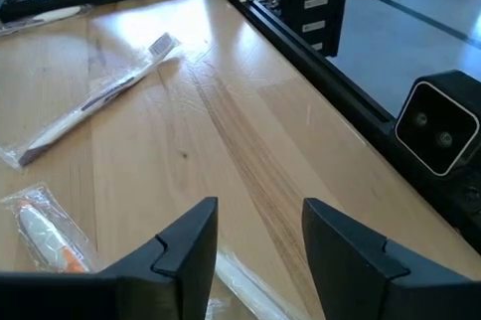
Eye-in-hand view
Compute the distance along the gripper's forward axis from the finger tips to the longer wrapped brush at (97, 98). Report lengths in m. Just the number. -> 0.181
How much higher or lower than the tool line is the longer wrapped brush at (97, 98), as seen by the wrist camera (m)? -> up 0.006
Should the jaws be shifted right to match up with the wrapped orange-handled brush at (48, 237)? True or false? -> false
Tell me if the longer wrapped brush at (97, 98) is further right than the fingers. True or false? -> false
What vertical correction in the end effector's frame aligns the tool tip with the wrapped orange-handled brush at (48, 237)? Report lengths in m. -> down 0.051
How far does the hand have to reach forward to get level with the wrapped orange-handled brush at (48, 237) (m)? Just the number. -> 0.059
